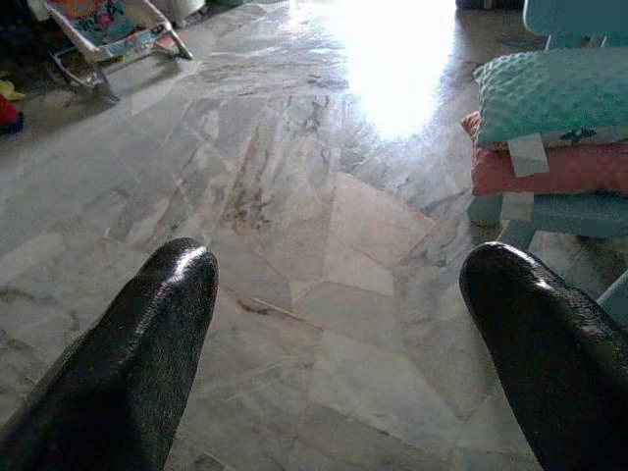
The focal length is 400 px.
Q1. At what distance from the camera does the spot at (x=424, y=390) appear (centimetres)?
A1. 81.6

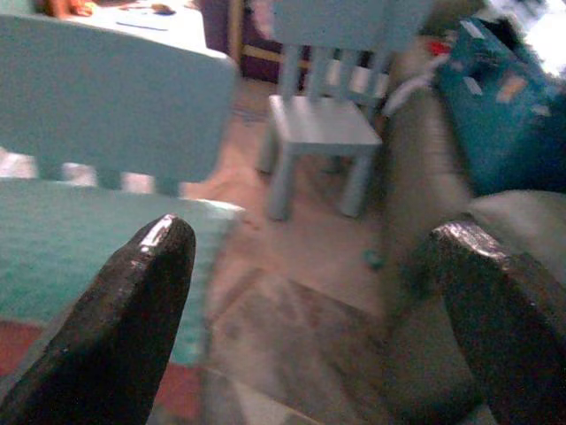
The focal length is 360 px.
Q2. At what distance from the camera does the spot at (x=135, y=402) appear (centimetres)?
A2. 6.9

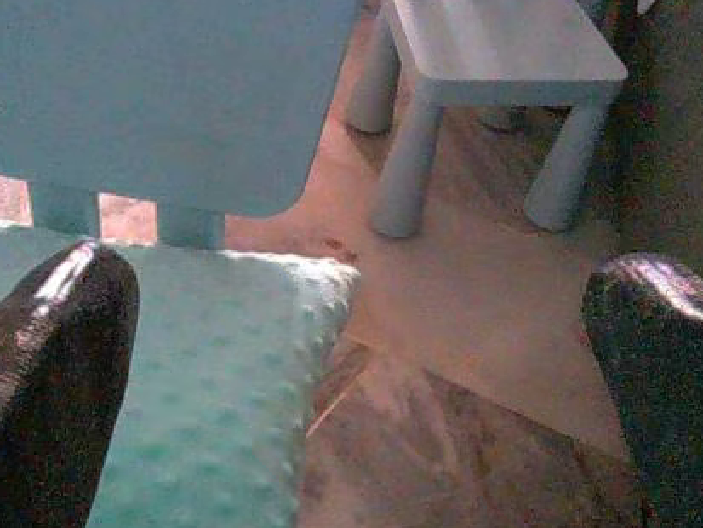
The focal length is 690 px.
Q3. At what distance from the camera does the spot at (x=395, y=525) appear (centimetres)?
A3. 84.4

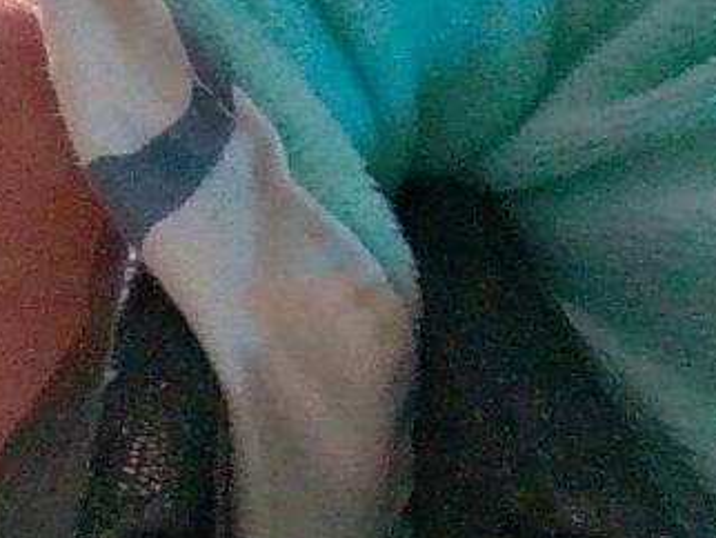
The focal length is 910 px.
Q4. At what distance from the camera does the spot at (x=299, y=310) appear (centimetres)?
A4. 6.8

